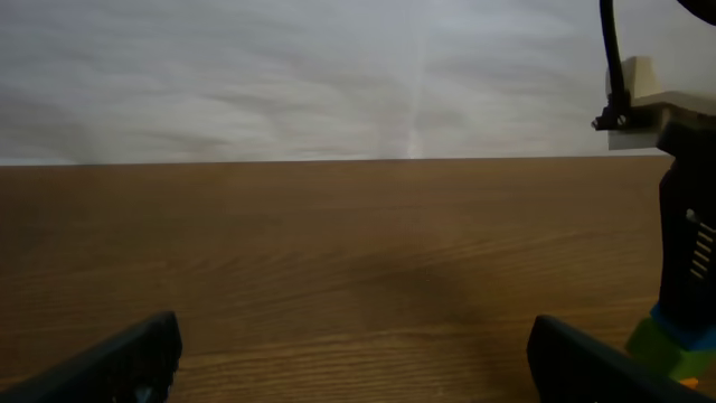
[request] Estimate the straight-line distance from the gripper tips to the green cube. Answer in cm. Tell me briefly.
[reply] approx 23.9 cm
